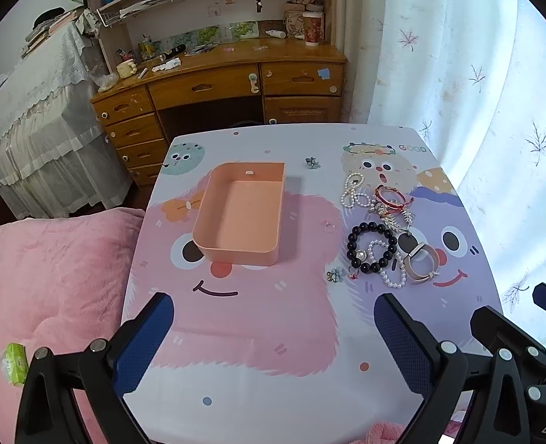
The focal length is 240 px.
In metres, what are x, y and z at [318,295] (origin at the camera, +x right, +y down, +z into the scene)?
(0.064, 0.104, 0.322)

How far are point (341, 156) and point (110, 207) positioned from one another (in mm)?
1345

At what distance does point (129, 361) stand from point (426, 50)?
0.751m

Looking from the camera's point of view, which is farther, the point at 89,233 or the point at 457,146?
the point at 89,233

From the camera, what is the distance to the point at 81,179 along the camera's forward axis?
3.511 feet

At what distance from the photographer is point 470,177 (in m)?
0.357

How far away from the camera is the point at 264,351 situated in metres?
0.281

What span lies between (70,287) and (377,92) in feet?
3.404

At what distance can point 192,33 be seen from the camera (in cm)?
100.9

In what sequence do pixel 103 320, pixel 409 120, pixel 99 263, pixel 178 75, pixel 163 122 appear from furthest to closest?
pixel 163 122, pixel 178 75, pixel 409 120, pixel 99 263, pixel 103 320

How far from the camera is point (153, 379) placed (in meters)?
0.254

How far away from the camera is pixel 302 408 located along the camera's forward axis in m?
0.232

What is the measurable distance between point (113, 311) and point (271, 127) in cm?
62.2

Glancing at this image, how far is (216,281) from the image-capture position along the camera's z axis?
343 millimetres

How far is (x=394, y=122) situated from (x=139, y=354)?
2.512ft

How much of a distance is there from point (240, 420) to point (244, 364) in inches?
3.24

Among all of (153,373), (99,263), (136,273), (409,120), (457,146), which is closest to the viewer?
(153,373)

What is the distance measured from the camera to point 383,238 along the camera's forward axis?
368 mm

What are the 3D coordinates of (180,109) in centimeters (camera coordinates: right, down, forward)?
(-46.8, -57.1, 104.8)

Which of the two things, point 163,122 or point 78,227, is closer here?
point 78,227

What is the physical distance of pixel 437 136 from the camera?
1.481 feet

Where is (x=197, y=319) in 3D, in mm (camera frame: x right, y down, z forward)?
(-109, 139, 310)

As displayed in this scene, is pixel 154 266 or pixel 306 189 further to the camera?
pixel 306 189
